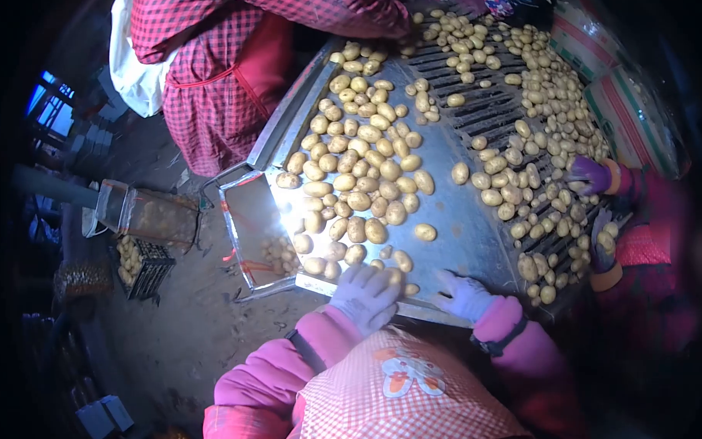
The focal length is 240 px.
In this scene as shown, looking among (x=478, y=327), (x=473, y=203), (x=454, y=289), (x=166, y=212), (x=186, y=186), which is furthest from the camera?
(x=186, y=186)

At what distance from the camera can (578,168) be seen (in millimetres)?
393

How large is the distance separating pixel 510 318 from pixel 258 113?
2.082 ft

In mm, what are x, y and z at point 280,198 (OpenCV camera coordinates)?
(-148, -46, 483)

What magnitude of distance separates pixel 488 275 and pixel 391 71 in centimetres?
54.8

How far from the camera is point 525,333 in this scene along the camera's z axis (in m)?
0.25

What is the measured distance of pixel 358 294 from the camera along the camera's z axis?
0.37m

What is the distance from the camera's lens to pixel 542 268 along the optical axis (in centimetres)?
40.4

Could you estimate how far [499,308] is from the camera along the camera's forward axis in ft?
0.95

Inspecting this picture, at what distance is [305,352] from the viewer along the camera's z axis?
301mm

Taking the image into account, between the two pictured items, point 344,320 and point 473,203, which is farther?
point 473,203

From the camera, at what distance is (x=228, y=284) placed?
124.2cm

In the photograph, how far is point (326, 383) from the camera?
22.8 centimetres

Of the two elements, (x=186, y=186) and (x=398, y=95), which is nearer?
(x=398, y=95)

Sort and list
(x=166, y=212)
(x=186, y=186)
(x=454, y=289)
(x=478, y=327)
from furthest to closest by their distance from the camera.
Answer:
(x=186, y=186)
(x=166, y=212)
(x=454, y=289)
(x=478, y=327)

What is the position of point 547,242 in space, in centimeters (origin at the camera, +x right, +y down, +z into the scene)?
(49.5, 5.0, 44.2)

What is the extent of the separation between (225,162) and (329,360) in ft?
1.87

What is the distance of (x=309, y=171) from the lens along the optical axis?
0.47 metres

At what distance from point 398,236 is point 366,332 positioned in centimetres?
20.3

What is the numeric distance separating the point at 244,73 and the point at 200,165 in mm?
314

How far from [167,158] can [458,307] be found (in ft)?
6.50

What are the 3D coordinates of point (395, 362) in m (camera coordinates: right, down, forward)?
(0.049, 0.166, 0.234)

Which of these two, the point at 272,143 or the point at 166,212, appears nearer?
the point at 272,143
